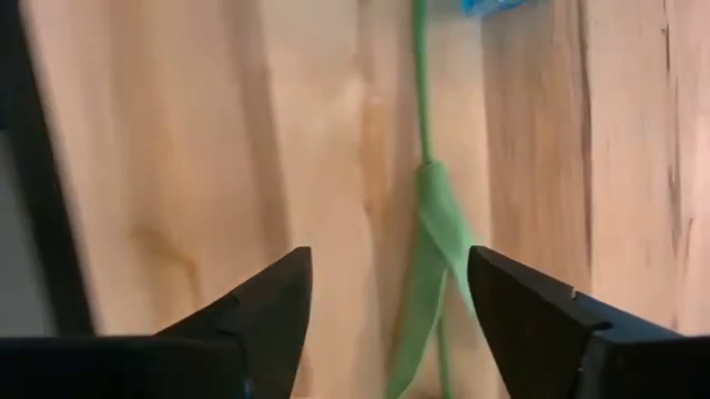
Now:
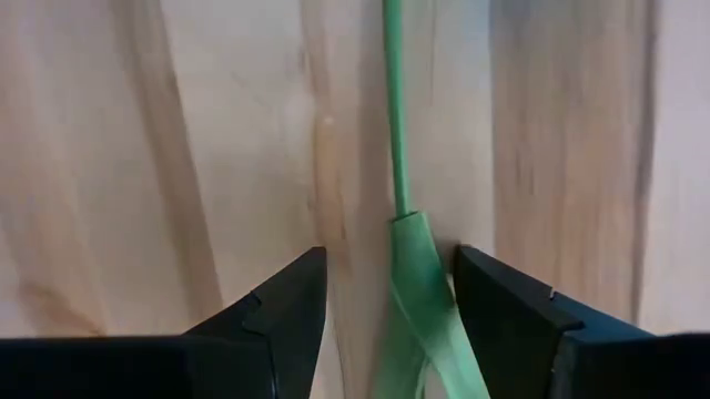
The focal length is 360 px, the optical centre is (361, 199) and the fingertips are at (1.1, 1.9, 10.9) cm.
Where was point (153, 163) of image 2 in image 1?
[246, 134]
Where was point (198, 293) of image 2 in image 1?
[271, 236]
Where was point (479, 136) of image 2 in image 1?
[477, 121]
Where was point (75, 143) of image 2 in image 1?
[188, 118]
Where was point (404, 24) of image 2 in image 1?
[427, 35]
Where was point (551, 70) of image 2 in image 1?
[524, 67]
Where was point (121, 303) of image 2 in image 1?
[212, 244]
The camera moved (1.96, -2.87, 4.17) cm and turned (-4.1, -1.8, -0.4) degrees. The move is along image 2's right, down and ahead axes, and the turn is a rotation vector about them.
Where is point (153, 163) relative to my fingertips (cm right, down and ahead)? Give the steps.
Same point in image 1: (246, 134)
Lens distortion: small
With the camera's turn undone = (246, 134) rotated by (4.1, 1.8, 0.4) degrees = (257, 107)
Disparity in x = 257 - 153 = 104 px
Pixels from centre = 257 - 361 = -104 px
Depth = (focal length * move right - pixels from centre * move ahead) / disparity = (360 * 1.96 - (-104) * 4.17) / 104 = (705.6 - (-433.68)) / 104 = 1139.28 / 104 = 11.0 cm
Right of the camera = (x - centre x) * depth / focal length = (153 - 361) * 11.0 / 360 = -6.4 cm
Down from the camera = (y - centre y) * depth / focal length = (163 - 199) * 11.0 / 360 = -1.1 cm
Offset = (right, down, depth) - fingertips = (-6.4, -1.1, 11.0) - (1.1, 1.9, 10.9) = (-7.5, -3.0, 0.1) cm
Between the fingers? no
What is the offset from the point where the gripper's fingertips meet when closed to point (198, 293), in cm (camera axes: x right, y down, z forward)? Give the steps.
Same point in image 1: (271, 236)
Lens distortion: small
With the camera's turn undone = (271, 236) rotated by (4.1, 1.8, 0.4) degrees = (283, 209)
Disparity in x = 283 - 198 = 85 px
Pixels from centre = 283 - 361 = -78 px
Depth = (focal length * move right - pixels from centre * move ahead) / disparity = (360 * 1.96 - (-78) * 4.17) / 85 = (705.6 - (-325.26)) / 85 = 1030.86 / 85 = 12.1 cm
Right of the camera = (x - centre x) * depth / focal length = (198 - 361) * 12.1 / 360 = -5.5 cm
Down from the camera = (y - centre y) * depth / focal length = (293 - 199) * 12.1 / 360 = 3.2 cm
Offset = (right, down, depth) - fingertips = (-5.5, 3.2, 12.1) - (1.1, 1.9, 10.9) = (-6.6, 1.3, 1.2) cm
Between the fingers? no
